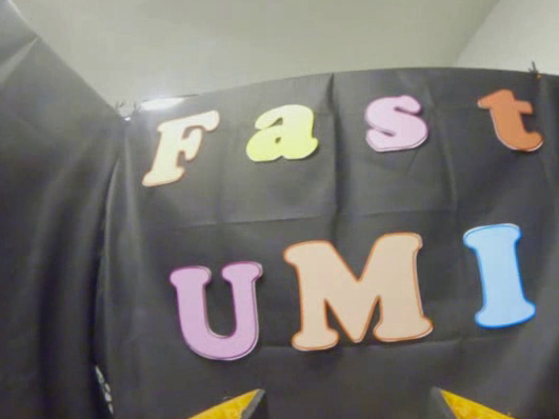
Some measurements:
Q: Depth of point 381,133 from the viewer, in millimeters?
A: 1077
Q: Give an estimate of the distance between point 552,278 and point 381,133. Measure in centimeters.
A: 74
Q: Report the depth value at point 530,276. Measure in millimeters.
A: 743
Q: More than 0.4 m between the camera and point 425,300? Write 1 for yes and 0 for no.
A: 1
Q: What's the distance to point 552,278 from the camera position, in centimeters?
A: 70
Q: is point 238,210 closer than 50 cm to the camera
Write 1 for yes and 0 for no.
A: 0
